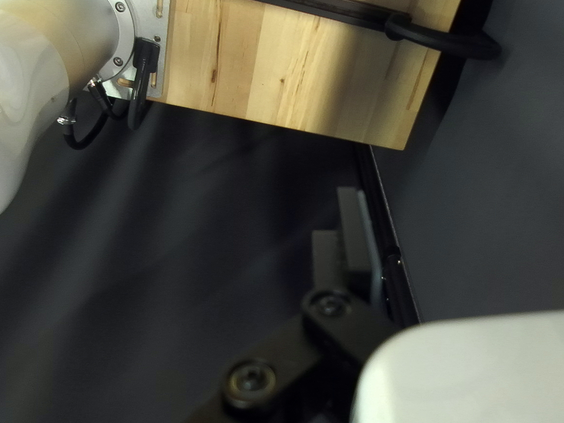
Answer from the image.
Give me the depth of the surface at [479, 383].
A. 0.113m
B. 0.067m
B.
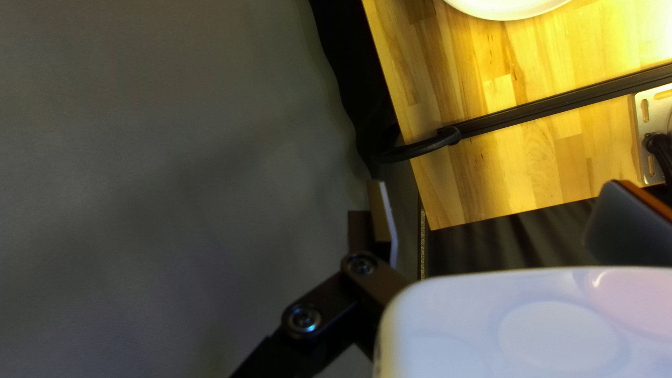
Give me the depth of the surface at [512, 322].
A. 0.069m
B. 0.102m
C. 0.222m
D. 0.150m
A.
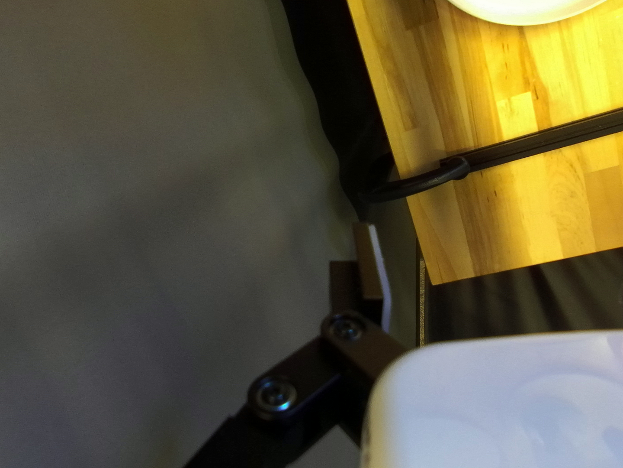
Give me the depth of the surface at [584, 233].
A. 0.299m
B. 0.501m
B.
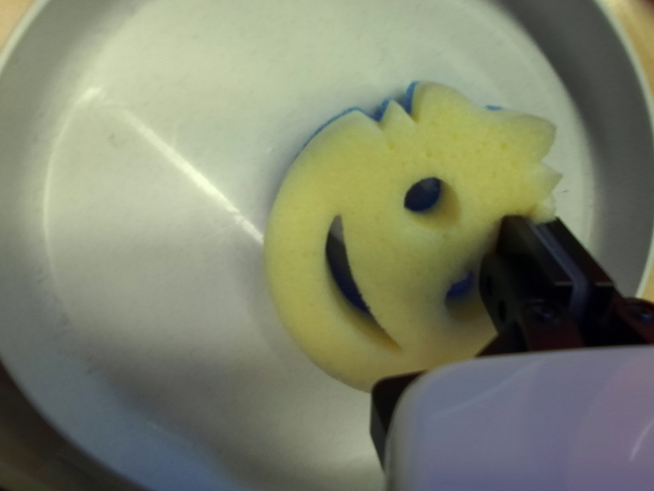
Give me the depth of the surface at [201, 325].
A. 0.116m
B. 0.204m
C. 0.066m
B.
